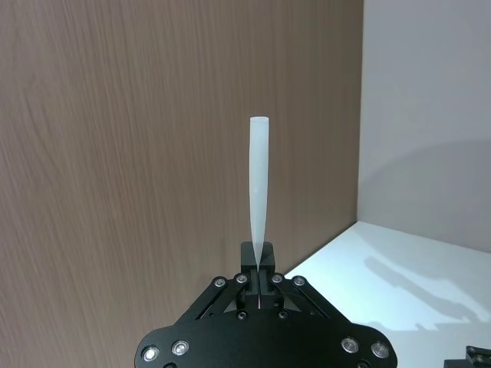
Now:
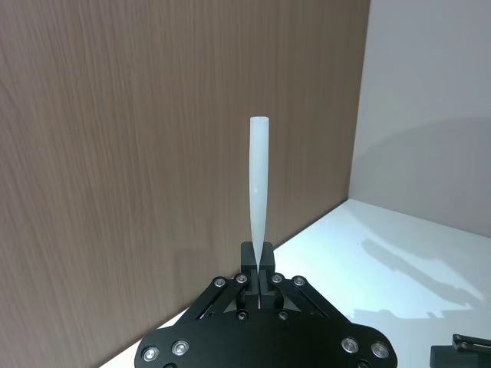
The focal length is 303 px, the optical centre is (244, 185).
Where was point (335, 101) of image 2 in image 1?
[334, 132]
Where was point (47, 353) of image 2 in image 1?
out of view
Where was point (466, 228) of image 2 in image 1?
[468, 244]
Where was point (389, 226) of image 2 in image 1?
[394, 245]
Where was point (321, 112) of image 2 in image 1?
[321, 142]
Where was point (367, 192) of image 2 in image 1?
[373, 213]
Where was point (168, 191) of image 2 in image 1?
[185, 222]
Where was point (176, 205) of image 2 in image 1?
[192, 234]
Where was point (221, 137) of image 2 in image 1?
[229, 173]
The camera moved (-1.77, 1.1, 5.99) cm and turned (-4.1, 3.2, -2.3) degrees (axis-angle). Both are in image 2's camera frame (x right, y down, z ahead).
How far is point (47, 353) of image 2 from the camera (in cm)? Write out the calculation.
Same point in image 1: out of view, so can't triangulate
Depth: about 30.7 cm
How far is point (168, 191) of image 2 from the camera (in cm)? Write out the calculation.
Same point in image 1: (185, 222)
Lens distortion: small
Without the rotation = (185, 222) rotated by (4.1, -3.2, 2.3) degrees = (167, 198)
Parallax in y = 198 - 191 = 7 px, too small to triangulate
Depth: about 36.9 cm
